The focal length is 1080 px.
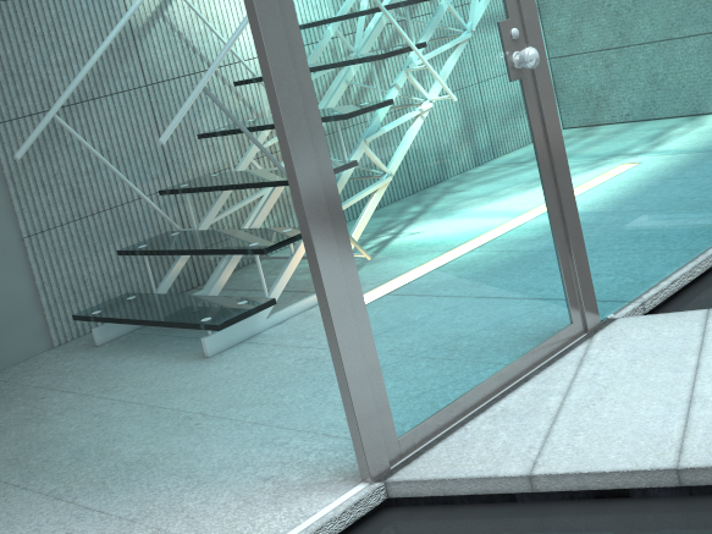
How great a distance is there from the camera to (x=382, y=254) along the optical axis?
221 centimetres

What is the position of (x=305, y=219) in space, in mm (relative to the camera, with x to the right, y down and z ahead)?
(-95, -91, 2051)

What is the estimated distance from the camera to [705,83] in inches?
124

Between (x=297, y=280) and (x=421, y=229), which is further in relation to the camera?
(x=297, y=280)

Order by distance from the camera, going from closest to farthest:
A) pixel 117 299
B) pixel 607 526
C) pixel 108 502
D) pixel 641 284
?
pixel 607 526 < pixel 108 502 < pixel 641 284 < pixel 117 299

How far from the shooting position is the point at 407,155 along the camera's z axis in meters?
2.26

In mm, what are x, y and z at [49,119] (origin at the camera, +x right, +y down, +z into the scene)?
(-1056, -510, 3719)

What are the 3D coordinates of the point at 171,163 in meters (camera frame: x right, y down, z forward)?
(-0.72, -0.40, 4.21)

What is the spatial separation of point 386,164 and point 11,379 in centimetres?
190

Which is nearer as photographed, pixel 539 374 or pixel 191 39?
pixel 539 374

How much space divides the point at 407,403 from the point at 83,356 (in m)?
1.73

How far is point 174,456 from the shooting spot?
2.58 m

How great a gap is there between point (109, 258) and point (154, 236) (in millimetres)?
182

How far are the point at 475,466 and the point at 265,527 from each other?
0.42 m

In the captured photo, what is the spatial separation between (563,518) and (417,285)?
563 mm

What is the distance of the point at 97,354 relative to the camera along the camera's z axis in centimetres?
364

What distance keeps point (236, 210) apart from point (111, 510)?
2.19 metres

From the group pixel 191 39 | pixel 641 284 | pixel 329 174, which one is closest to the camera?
pixel 329 174

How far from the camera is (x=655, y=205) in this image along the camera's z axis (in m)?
2.94

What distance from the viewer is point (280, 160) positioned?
458 centimetres

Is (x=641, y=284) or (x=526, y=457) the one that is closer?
(x=526, y=457)

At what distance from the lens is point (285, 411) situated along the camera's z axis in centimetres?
269

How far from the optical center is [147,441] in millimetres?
2716
